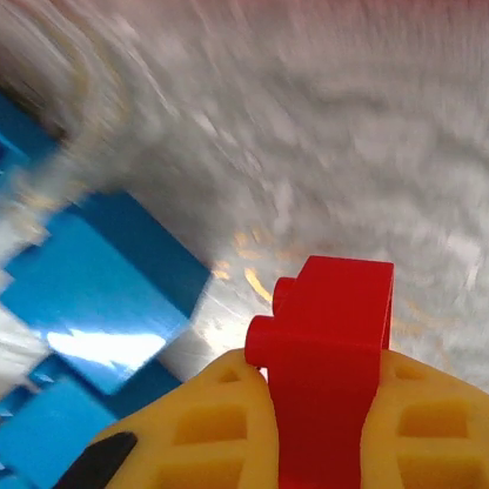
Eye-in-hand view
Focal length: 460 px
Towing the red lego @ (320, 347) and the blue brick @ (108, 292) away from the lens together, is the red lego @ (320, 347) the trailing one? yes
To increase the gap between the blue brick @ (108, 292) and the red lego @ (320, 347) by moving only the blue brick @ (108, 292), do I sweep it left or right in the image? left
If a robot misplaced the blue brick @ (108, 292) onto the red lego @ (320, 347)'s location, which direction in the image fixes it, left or right? left
Using a heat-style depth colormap where near is light and far is dark, would the red lego @ (320, 347) or the blue brick @ (108, 292) be the darker patch? Answer the red lego @ (320, 347) or the blue brick @ (108, 292). the blue brick
